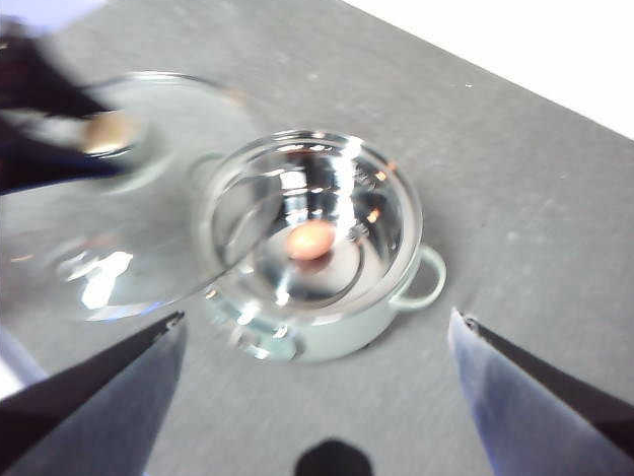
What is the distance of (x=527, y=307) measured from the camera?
561 millimetres

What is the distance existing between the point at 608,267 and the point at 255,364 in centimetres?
46.4

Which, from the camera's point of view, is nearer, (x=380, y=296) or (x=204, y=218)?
(x=380, y=296)

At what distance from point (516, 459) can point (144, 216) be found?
0.599m

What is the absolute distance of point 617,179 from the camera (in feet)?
2.155

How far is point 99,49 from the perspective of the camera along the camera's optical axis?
0.791 metres

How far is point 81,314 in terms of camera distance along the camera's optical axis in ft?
1.820

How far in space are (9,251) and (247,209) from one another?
1.055 ft

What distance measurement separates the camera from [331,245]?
539mm

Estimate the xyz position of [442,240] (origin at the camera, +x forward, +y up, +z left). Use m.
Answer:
(0.609, -0.003, -0.169)

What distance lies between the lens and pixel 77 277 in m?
0.578

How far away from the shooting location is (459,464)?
1.556 feet

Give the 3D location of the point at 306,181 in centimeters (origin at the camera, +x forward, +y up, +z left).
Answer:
(53.6, 6.7, 1.2)

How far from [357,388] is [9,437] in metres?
0.478

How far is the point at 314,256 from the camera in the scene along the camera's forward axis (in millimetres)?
530

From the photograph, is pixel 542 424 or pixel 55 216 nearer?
pixel 542 424

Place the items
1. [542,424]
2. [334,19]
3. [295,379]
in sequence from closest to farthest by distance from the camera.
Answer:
[542,424] → [295,379] → [334,19]

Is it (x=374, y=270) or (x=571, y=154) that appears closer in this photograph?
(x=374, y=270)

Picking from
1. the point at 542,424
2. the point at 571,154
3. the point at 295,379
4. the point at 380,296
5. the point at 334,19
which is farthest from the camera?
the point at 334,19

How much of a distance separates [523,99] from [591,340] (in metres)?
0.399

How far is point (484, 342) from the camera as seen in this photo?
0.365ft

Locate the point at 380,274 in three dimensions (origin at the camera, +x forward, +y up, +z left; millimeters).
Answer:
(515, -41, -72)

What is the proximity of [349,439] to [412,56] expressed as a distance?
0.625 meters
